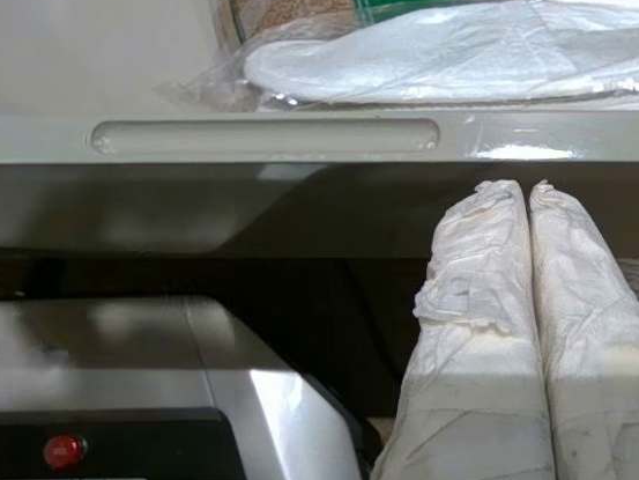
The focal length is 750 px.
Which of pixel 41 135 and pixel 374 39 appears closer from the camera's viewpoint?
pixel 41 135

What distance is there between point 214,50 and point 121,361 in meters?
0.27

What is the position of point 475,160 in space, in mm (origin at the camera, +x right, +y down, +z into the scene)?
(55, -27, 256)

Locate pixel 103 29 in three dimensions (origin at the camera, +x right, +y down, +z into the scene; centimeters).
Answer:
(-14.0, -14.0, 53.5)

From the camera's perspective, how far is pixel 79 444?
2.069ft

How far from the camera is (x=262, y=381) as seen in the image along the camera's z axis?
2.009ft

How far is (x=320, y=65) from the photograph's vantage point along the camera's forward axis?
37.4 cm

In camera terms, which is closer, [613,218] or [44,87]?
[613,218]

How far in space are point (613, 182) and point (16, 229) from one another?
0.28 meters

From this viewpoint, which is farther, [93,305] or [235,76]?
[93,305]

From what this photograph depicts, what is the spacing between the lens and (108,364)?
0.64m

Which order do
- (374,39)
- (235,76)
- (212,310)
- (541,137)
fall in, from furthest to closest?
(212,310) → (235,76) → (374,39) → (541,137)

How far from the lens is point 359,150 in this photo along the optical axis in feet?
0.88

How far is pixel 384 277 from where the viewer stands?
0.86m

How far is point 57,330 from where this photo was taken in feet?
2.17

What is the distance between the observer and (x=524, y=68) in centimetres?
33.4

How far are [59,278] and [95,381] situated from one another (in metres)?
0.15

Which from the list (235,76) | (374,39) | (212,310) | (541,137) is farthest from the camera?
(212,310)

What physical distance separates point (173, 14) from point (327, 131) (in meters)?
0.30

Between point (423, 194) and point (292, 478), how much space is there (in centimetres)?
36.1

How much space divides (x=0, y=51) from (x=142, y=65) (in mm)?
98

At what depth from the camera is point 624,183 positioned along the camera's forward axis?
10.52 inches

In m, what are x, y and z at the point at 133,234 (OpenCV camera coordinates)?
(-0.088, -0.002, 0.390)
